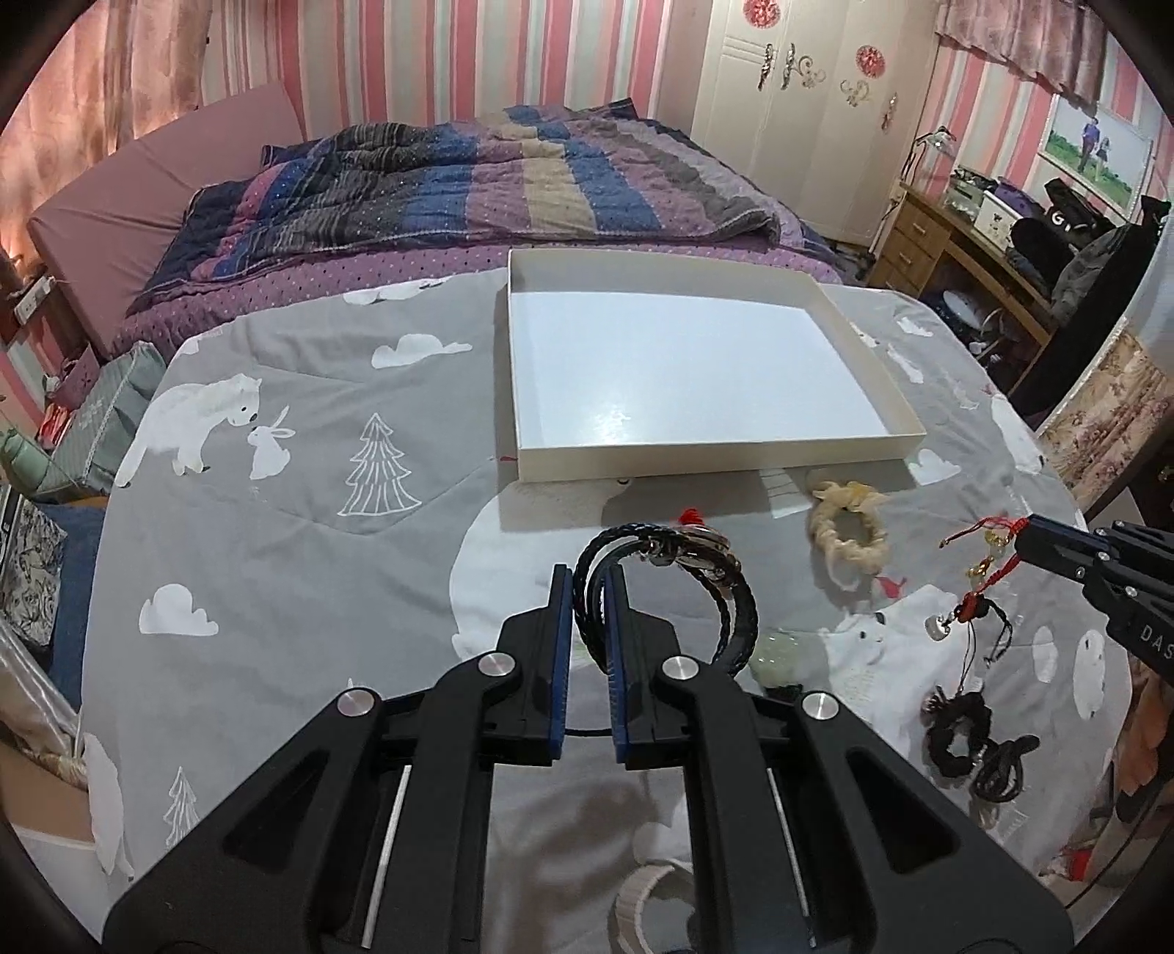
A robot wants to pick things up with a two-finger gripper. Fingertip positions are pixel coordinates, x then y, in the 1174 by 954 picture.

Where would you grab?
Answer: [[801, 484], [878, 586]]

